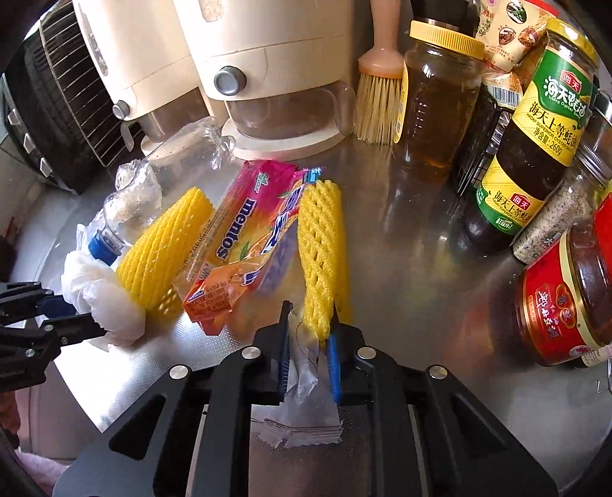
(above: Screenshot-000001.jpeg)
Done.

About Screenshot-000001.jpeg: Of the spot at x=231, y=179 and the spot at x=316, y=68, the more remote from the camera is the spot at x=231, y=179.
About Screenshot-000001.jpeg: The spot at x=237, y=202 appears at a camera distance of 0.17 m.
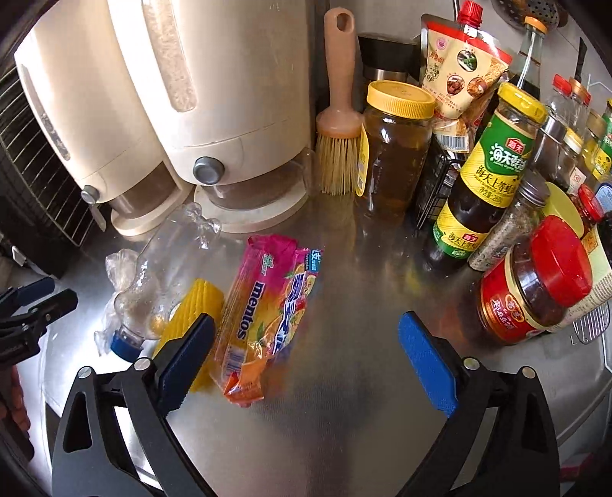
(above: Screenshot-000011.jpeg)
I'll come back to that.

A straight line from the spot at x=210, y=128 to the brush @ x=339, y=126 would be 0.12 m long.
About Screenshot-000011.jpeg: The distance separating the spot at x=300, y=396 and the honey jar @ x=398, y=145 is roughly 0.22 m.
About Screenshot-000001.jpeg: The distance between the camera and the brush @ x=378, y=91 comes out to 0.17 m.
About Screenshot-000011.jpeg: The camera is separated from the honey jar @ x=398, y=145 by 0.17 m.
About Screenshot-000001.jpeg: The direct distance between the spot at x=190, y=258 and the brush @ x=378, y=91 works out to 0.21 m.
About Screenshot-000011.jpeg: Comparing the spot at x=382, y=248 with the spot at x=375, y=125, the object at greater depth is the spot at x=382, y=248.
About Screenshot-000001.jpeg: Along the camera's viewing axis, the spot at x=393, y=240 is 0.16 m out.
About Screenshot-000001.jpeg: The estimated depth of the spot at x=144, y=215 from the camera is 0.16 m.
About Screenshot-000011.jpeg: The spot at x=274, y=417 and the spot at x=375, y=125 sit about 0.25 m from each other.
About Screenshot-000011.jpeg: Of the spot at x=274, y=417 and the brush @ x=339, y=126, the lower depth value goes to the spot at x=274, y=417.
